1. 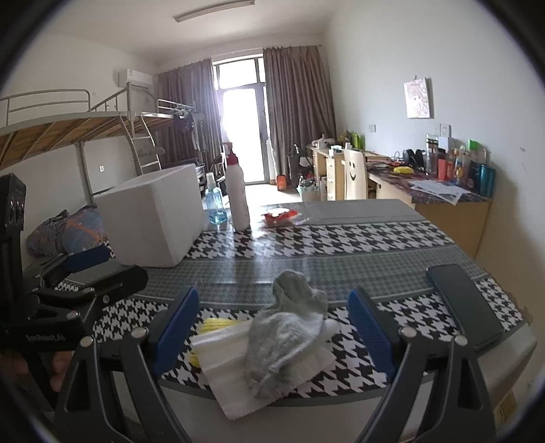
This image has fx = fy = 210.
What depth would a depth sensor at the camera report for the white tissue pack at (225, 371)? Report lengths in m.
approx. 0.149 m
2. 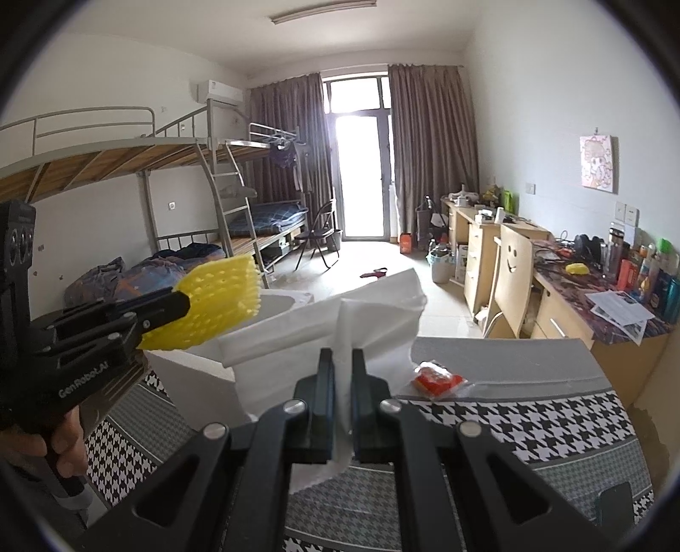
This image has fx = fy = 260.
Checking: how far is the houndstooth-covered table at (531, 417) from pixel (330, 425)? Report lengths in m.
approx. 0.371 m
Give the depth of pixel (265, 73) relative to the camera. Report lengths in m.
approx. 2.858 m
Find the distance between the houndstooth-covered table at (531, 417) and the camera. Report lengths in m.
approx. 0.267 m
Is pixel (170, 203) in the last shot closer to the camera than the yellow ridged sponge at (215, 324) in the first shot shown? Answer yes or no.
no
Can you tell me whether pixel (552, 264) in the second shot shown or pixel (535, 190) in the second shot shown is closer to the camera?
pixel (552, 264) in the second shot shown
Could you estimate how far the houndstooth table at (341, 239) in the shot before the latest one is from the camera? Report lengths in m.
approx. 0.381 m
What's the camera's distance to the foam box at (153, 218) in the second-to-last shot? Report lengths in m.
approx. 0.296 m
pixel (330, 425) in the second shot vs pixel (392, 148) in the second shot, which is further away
pixel (392, 148) in the second shot
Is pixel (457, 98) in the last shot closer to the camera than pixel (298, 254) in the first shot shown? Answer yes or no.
no
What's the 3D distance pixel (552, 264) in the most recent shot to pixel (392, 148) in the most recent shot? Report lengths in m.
approx. 3.029 m
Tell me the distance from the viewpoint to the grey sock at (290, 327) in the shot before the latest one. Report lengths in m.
approx. 0.191 m
